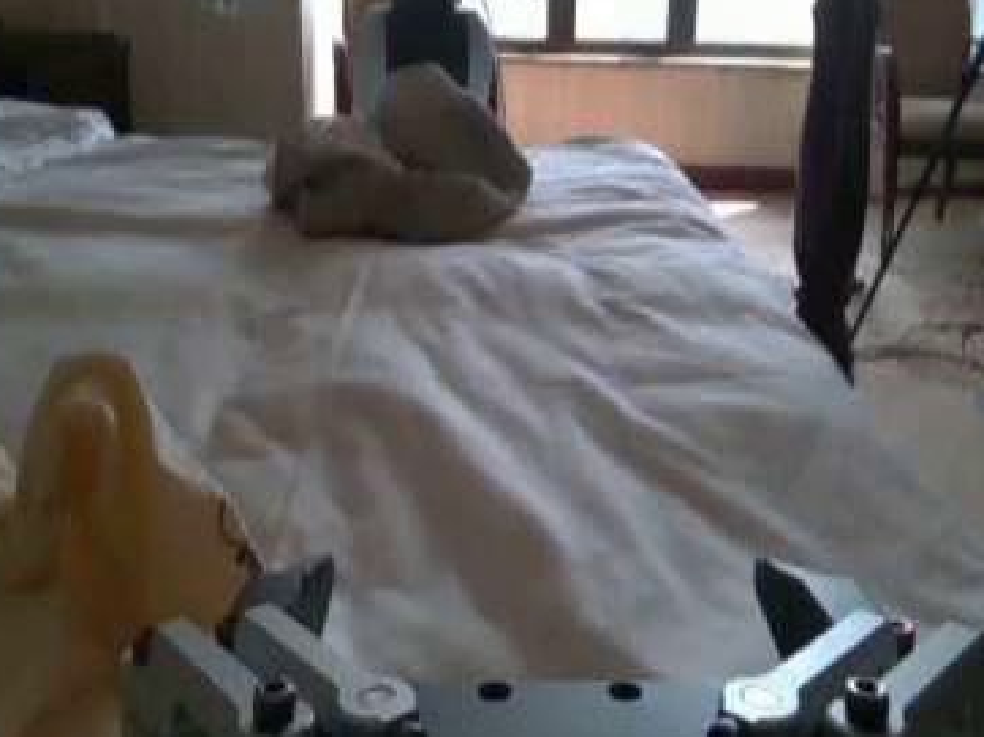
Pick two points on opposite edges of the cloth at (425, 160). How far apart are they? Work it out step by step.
Real size ~ 28.8 cm
Edges: (303, 232), (495, 120)
Apparent size = sqrt((495 - 303)**2 + (232 - 120)**2) = 222 px
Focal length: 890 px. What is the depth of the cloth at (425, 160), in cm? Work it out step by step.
Depth = focal length * real size / apparent size = 890 * 28.8 / 222 = 115.5 cm
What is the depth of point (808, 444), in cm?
58.5
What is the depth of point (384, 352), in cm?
70.9
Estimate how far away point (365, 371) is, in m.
0.68
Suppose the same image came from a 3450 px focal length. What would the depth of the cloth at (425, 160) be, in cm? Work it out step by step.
Depth = focal length * real size / apparent size = 3450 * 28.8 / 222 = 447.6 cm
